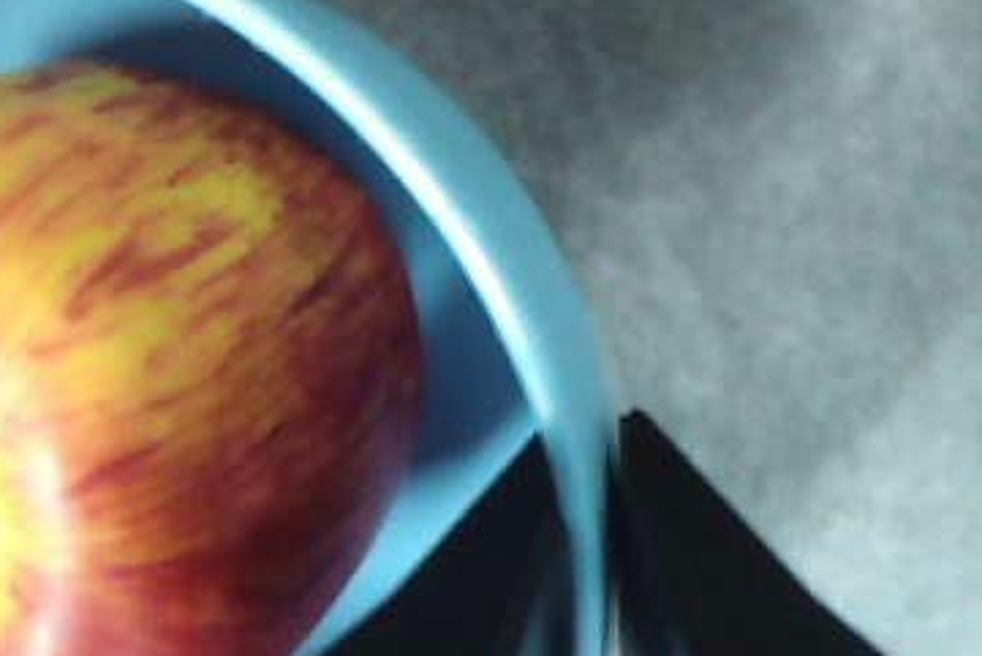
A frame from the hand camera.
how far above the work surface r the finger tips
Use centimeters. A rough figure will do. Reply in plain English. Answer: To bring its tips level with the work surface, the hand must descend 4 centimetres.
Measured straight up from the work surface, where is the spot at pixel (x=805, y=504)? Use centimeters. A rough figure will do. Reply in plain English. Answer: Measured up from the work surface, the spot at pixel (x=805, y=504) is at 0 centimetres.
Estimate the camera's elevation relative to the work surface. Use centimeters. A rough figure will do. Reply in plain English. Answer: The camera is 15 centimetres above the work surface.
